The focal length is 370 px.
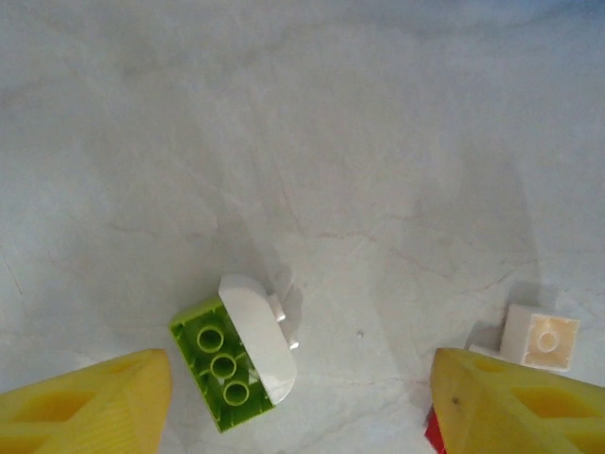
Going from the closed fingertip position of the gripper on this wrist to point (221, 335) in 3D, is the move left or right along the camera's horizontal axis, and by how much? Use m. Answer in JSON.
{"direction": "left", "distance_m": 0.039}

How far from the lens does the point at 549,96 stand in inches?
8.76

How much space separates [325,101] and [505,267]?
14.9 cm

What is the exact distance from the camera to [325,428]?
222 mm

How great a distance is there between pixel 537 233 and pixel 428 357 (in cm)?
10.3

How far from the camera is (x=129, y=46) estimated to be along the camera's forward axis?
18.9cm

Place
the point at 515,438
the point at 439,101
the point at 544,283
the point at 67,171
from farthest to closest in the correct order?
1. the point at 544,283
2. the point at 439,101
3. the point at 67,171
4. the point at 515,438

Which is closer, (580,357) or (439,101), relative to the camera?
(439,101)

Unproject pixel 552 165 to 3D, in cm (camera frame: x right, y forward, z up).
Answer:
(15.8, 22.7, 3.9)

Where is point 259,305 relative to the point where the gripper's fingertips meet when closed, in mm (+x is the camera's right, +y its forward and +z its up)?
(-19, 86, -2)

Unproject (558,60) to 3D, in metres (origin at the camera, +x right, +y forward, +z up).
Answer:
(0.157, 0.221, 0.101)

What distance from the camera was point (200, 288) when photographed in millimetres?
205

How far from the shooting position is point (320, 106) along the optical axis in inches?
8.05

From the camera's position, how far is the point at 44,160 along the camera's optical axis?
0.617 ft

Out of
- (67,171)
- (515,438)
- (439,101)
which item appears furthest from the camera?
(439,101)

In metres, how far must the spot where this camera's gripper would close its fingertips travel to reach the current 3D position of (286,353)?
0.096

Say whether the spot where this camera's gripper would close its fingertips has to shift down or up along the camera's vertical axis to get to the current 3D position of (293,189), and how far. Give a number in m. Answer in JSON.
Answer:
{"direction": "up", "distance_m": 0.057}

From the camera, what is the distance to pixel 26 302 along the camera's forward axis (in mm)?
193

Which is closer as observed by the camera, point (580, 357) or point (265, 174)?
point (265, 174)

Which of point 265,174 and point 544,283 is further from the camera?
point 544,283

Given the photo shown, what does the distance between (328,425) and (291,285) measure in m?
0.090

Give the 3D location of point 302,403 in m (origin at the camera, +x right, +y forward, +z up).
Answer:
(0.003, 0.219, -0.104)

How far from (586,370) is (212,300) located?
248 mm

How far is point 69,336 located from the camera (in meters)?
0.197

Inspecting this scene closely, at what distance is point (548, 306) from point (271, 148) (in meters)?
0.202

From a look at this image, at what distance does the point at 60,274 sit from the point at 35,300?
0.061 feet

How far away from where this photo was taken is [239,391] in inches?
7.73
